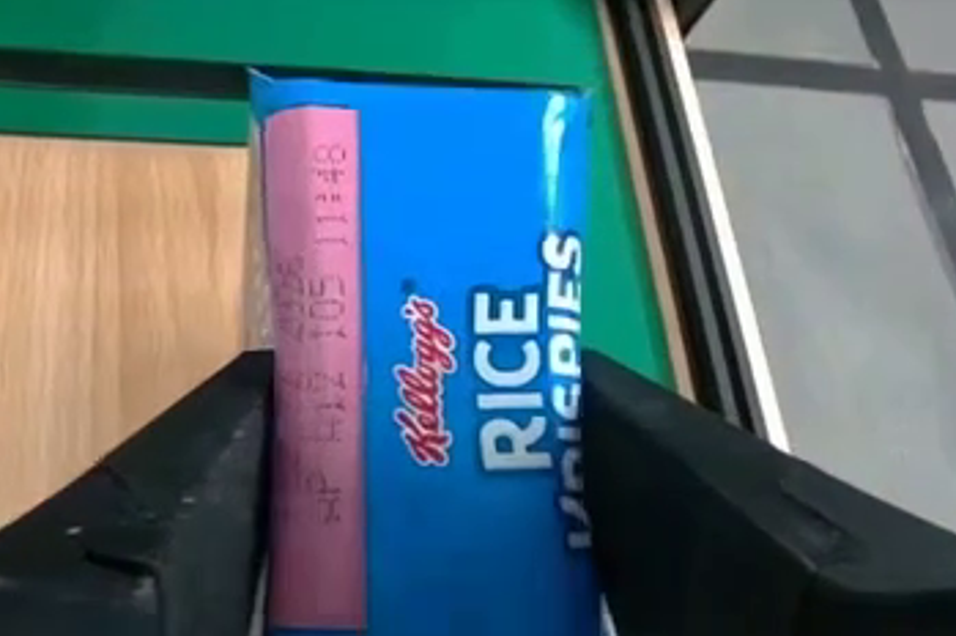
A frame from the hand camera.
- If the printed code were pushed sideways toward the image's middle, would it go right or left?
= right
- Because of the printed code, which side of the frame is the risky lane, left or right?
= left
